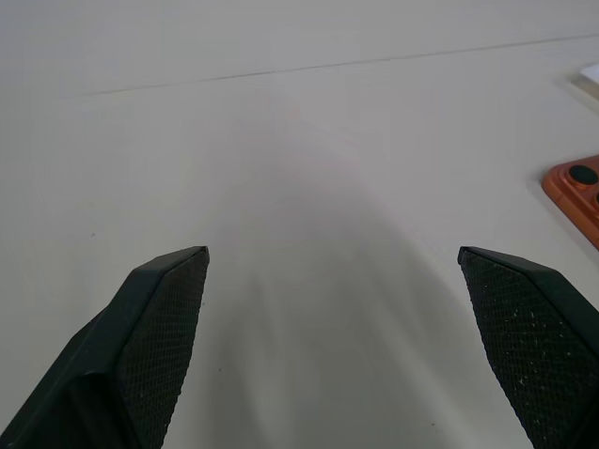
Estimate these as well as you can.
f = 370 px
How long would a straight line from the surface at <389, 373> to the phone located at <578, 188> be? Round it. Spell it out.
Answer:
fourteen centimetres
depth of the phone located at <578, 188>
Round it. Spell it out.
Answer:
eighteen centimetres
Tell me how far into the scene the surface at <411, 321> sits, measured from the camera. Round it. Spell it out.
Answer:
fifteen centimetres
